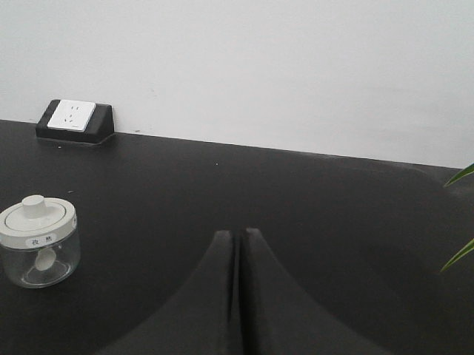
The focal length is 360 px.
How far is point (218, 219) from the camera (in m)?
0.578
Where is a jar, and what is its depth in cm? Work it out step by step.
Location: (39, 241)
Endpoints: (40, 195), (40, 288)
Span in pixels = 288 - 195 = 93 px
Physical span ≈ 10.5 cm
Distance = focal length · physical span / span in pixels = 360 · 10.5 / 93 = 40.6 cm
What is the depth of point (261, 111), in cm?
84.6
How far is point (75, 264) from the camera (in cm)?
43.3
